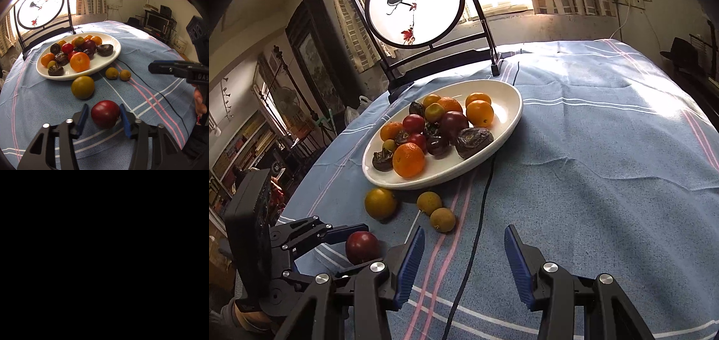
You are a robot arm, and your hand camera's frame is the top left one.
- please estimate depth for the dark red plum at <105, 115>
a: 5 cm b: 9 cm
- b
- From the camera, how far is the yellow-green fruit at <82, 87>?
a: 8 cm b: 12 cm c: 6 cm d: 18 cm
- b
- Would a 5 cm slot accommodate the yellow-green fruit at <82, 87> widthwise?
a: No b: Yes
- b
